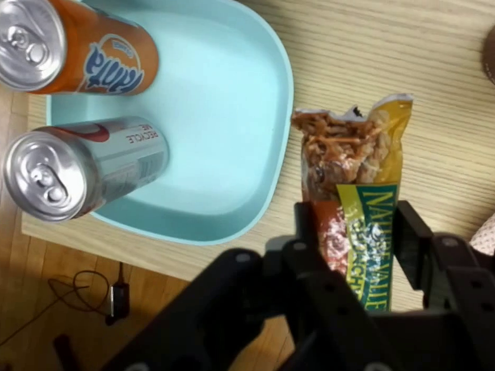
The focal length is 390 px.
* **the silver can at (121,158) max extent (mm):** 109
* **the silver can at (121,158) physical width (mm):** 54
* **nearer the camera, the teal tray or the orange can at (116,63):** orange can
